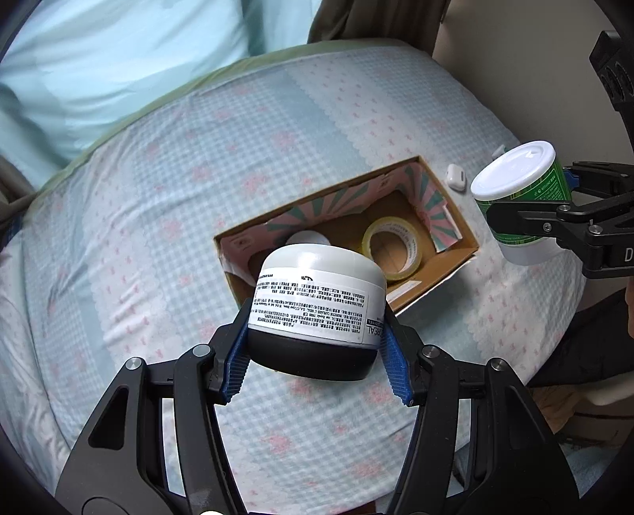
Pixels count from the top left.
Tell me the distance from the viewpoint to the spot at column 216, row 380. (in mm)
63

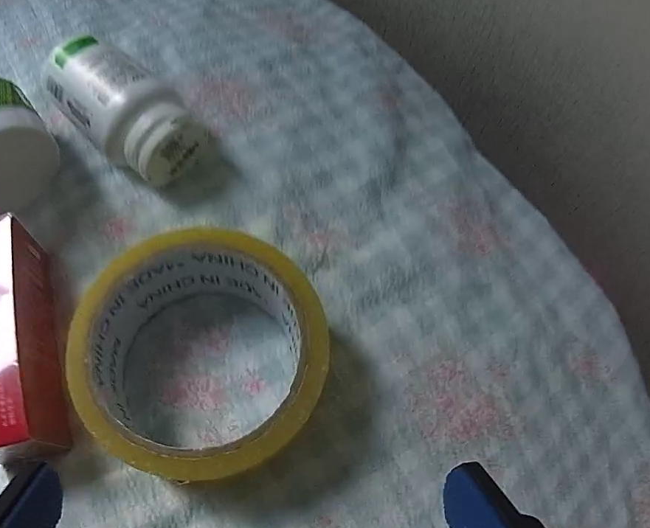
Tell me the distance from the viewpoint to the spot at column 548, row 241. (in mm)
206

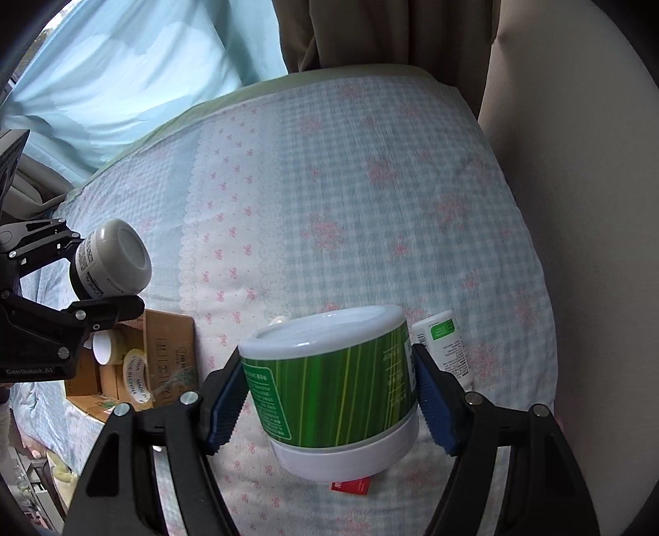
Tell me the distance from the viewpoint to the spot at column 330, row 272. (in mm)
307

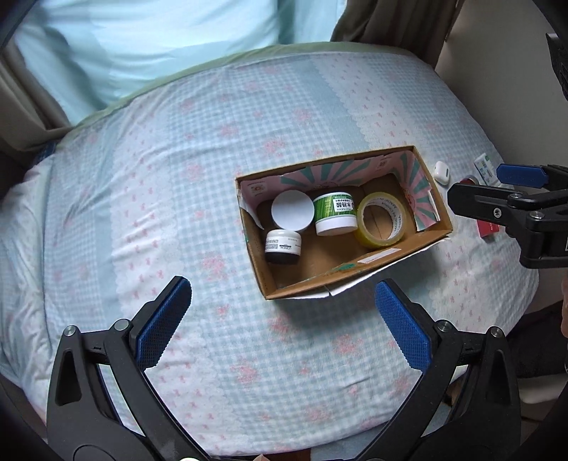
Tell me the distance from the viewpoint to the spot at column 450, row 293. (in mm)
334

